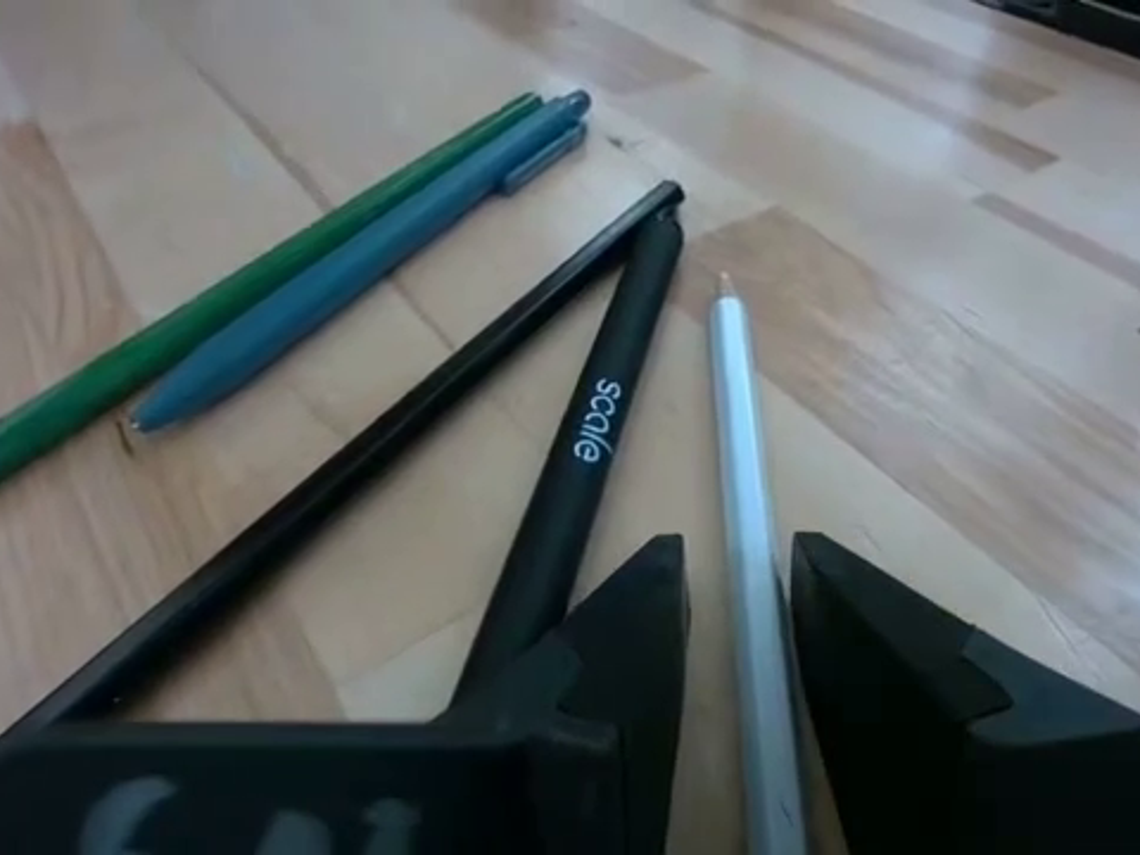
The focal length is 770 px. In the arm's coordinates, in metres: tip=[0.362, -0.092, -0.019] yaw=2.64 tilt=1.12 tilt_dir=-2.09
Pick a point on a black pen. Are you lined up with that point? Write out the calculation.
Black pen: at (594, 440)
Going straight down, the gripper lands at: (731, 569)
Offset right in the picture ≈ -0.019 m
Offset up in the picture ≈ 0.014 m
Picture right, in the arm's axes = (cos(yaw), sin(yaw)) = (cos(2.64), sin(2.64)) = (-0.877, 0.481)
Picture up, in the arm's axes = (-sin(yaw), cos(yaw)) = (-0.481, -0.877)
Move = offset right · picture right + offset up · picture up = -0.019 · (-0.877, 0.481) + 0.014 · (-0.481, -0.877) = (0.010, -0.021) m
Target = tip + move = (0.362, -0.092) + (0.010, -0.021) = (0.372, -0.113) m
Length of the move = √(0.010² + (-0.021)²) = 0.023 m
Lined up (within 0.02 m)? 0.023 ≥ 0.02, so no
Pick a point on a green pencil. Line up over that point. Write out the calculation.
Green pencil: at (226, 300)
Going straight down, the gripper lands at: (731, 569)
Offset right in the picture ≈ -0.084 m
Offset up in the picture ≈ 0.045 m
Picture right, in the arm's axes = (cos(yaw), sin(yaw)) = (cos(2.64), sin(2.64)) = (-0.877, 0.481)
Picture up, in the arm's axes = (-sin(yaw), cos(yaw)) = (-0.481, -0.877)
Move = offset right · picture right + offset up · picture up = -0.084 · (-0.877, 0.481) + 0.045 · (-0.481, -0.877) = (0.052, -0.080) m
Target = tip + move = (0.362, -0.092) + (0.052, -0.080) = (0.414, -0.172) m
Length of the move = √(0.052² + (-0.080)²) = 0.095 m
Lined up to begin with (within 0.02 m)? 0.095 ≥ 0.02, so no
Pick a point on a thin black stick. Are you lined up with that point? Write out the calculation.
Thin black stick: at (419, 416)
Going straight down, the gripper lands at: (731, 569)
Offset right in the picture ≈ -0.047 m
Offset up in the picture ≈ 0.021 m
Picture right, in the arm's axes = (cos(yaw), sin(yaw)) = (cos(2.64), sin(2.64)) = (-0.877, 0.481)
Picture up, in the arm's axes = (-sin(yaw), cos(yaw)) = (-0.481, -0.877)
Move = offset right · picture right + offset up · picture up = -0.047 · (-0.877, 0.481) + 0.021 · (-0.481, -0.877) = (0.031, -0.041) m
Target = tip + move = (0.362, -0.092) + (0.031, -0.041) = (0.393, -0.133) m
Length of the move = √(0.031² + (-0.041)²) = 0.051 m
Lined up (within 0.02 m)? 0.051 ≥ 0.02, so no
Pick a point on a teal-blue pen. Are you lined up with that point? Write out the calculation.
Teal-blue pen: at (343, 274)
Going straight down, the gripper lands at: (731, 569)
Offset right in the picture ≈ -0.067 m
Offset up in the picture ≈ 0.053 m
Picture right, in the arm's axes = (cos(yaw), sin(yaw)) = (cos(2.64), sin(2.64)) = (-0.877, 0.481)
Picture up, in the arm's axes = (-sin(yaw), cos(yaw)) = (-0.481, -0.877)
Move = offset right · picture right + offset up · picture up = -0.067 · (-0.877, 0.481) + 0.053 · (-0.481, -0.877) = (0.033, -0.079) m
Target = tip + move = (0.362, -0.092) + (0.033, -0.079) = (0.395, -0.171) m
Length of the move = √(0.033² + (-0.079)²) = 0.086 m
Lined up (within 0.02 m)? 0.086 ≥ 0.02, so no
